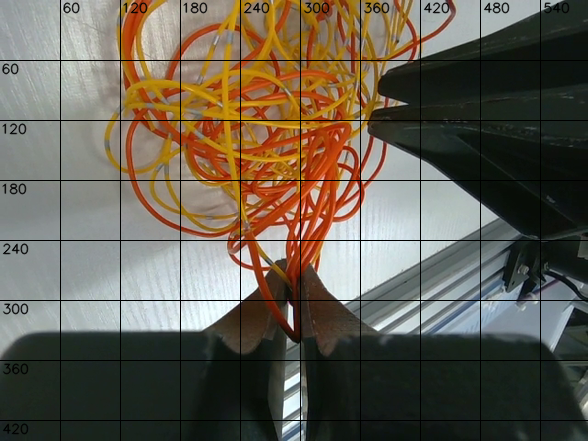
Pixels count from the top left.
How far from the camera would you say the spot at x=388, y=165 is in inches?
~8.5 inches.
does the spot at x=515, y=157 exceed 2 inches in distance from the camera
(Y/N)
Y.
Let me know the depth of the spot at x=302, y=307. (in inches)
~3.8 inches.
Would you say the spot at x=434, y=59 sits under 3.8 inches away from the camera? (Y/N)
N.
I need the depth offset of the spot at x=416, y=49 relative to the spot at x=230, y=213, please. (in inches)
~1.0 inches.
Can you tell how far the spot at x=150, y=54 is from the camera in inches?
~4.7 inches.
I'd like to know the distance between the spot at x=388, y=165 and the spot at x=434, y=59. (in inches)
~3.6 inches.
